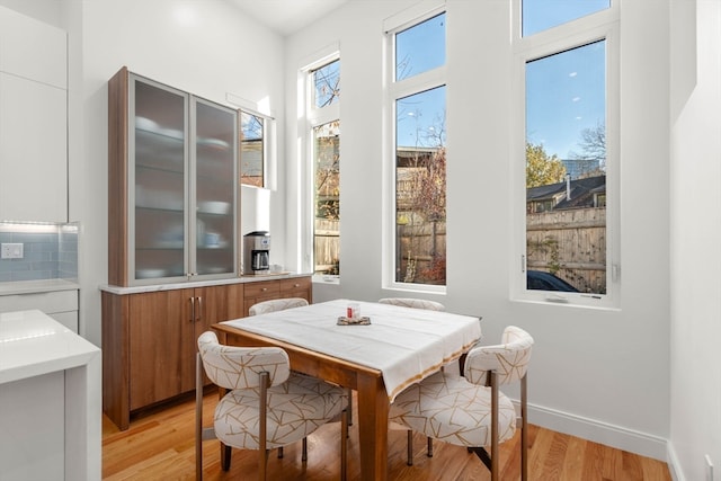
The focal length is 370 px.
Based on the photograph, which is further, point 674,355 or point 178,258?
point 178,258

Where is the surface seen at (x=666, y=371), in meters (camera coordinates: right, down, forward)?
(1.71, 0.73, 2.06)

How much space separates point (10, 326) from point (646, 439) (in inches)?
123

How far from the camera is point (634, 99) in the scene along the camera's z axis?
2.14 m

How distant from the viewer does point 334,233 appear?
12.6ft

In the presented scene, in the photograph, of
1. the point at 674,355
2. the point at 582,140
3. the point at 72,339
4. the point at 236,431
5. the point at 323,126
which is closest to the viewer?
the point at 72,339

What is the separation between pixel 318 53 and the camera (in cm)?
386

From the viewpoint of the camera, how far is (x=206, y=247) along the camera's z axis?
3098 millimetres

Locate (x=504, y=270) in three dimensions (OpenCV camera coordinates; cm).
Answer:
(101, 21, 259)

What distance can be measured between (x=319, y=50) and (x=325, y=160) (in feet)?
3.73

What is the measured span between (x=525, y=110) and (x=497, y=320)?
150 centimetres

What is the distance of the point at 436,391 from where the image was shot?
1.78m

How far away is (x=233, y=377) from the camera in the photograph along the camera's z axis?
1.41 m

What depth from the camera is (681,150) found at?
1.80m

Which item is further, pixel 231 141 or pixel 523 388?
pixel 231 141

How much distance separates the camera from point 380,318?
209 cm

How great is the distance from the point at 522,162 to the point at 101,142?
3.10 meters

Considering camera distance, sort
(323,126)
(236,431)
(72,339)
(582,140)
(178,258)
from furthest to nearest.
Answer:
(323,126) > (178,258) > (582,140) > (236,431) > (72,339)

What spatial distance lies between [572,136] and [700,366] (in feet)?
5.04

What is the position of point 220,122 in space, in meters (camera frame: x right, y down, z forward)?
(-1.21, -1.02, 3.16)

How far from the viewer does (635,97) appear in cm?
213

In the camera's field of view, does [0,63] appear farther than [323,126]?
No

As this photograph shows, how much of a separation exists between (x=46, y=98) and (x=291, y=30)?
2.43 metres
